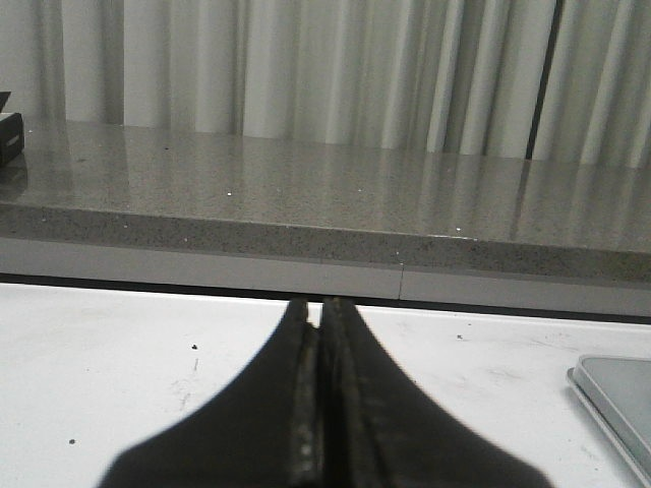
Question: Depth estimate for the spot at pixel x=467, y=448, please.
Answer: Measured from the camera, the spot at pixel x=467, y=448 is 2.5 in away.

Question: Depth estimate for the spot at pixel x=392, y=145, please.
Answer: Measured from the camera, the spot at pixel x=392, y=145 is 44.5 in away.

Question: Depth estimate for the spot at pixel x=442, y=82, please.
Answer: Measured from the camera, the spot at pixel x=442, y=82 is 39.5 in away.

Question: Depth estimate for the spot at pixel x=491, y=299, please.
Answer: Measured from the camera, the spot at pixel x=491, y=299 is 24.2 in away.

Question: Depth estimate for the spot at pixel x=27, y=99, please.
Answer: Measured from the camera, the spot at pixel x=27, y=99 is 42.7 in away.

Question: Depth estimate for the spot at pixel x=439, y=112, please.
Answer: Measured from the camera, the spot at pixel x=439, y=112 is 40.2 in away.

